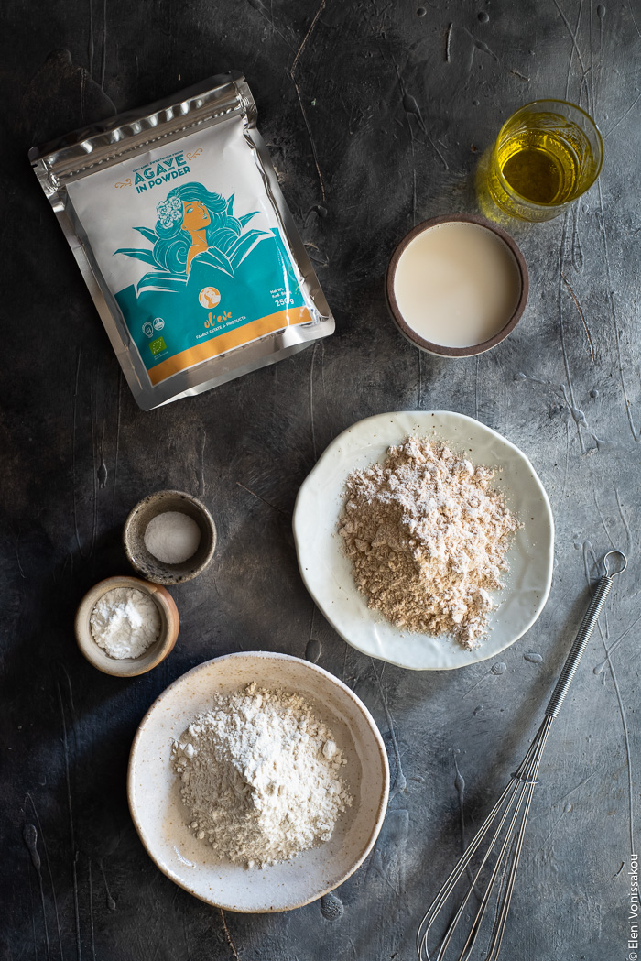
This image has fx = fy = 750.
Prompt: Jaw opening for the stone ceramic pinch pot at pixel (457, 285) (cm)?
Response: 9.5 centimetres.

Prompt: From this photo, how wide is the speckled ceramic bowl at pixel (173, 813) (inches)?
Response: 6.8 inches.

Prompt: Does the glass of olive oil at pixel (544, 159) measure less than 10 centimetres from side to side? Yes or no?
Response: Yes.

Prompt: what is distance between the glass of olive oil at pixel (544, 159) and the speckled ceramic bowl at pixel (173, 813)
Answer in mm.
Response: 512 millimetres.

